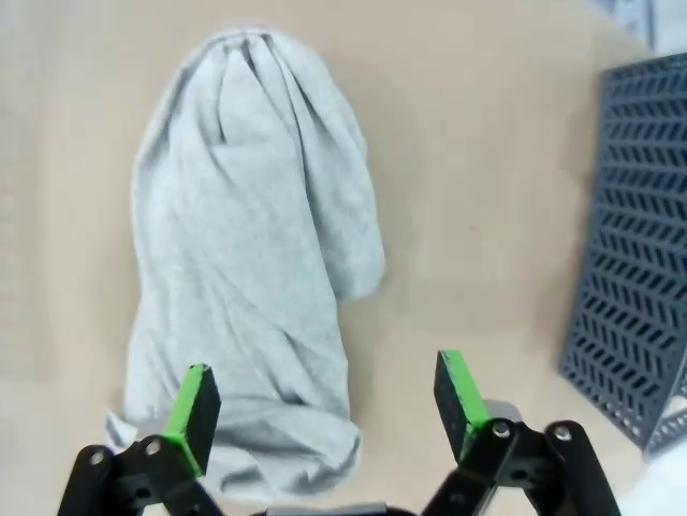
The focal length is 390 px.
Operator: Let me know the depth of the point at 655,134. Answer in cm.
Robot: 20.1
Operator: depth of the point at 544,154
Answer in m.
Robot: 0.257
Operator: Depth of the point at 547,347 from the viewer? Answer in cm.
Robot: 30.2
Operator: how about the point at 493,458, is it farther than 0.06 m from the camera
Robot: yes
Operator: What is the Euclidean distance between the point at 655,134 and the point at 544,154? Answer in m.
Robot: 0.090
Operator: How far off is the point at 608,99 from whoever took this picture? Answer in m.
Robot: 0.246
